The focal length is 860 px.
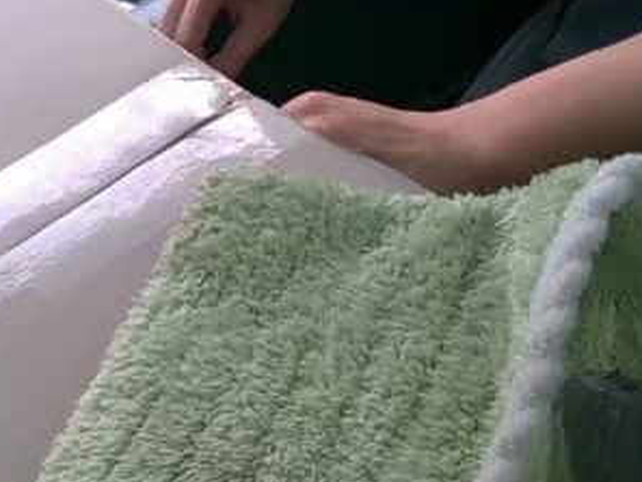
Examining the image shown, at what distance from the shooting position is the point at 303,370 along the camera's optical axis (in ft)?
0.58

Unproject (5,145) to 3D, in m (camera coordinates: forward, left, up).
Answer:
(0.283, 0.108, 0.033)

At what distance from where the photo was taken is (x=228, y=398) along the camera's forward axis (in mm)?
173

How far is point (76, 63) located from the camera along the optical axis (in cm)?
31.1

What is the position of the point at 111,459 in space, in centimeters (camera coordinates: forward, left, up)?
(16.5, 4.2, -4.4)

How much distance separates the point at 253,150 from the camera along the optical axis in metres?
0.27

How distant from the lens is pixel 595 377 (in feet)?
0.33

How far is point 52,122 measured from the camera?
0.29 metres

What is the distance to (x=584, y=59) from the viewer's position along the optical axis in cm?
39.8

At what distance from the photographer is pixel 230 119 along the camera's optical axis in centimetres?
27.8

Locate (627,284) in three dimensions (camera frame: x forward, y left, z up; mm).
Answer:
(151, -50, -8)

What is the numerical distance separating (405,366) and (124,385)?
0.198 feet

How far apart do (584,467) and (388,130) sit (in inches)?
11.18

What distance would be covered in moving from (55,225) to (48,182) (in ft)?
0.07

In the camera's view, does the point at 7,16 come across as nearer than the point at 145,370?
No

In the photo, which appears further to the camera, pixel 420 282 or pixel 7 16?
pixel 7 16

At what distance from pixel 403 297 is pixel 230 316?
0.124 feet

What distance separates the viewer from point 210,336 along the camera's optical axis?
0.611 feet

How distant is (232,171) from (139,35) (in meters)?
0.12

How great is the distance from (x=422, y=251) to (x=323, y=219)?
1.03 inches

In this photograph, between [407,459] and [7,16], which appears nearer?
[407,459]
